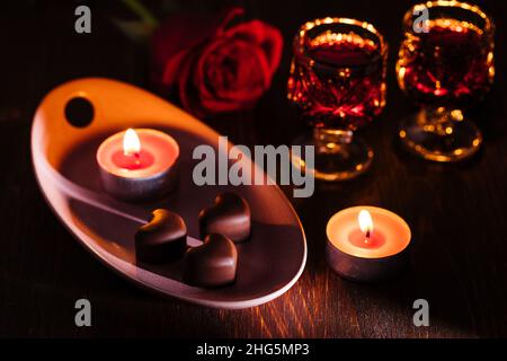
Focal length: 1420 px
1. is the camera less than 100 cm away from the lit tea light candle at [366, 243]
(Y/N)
Y
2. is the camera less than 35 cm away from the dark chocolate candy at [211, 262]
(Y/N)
N
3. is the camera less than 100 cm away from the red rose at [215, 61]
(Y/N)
Y
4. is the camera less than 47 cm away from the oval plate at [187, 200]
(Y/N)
N
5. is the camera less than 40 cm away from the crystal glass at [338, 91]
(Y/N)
N
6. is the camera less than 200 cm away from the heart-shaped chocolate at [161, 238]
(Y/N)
Y
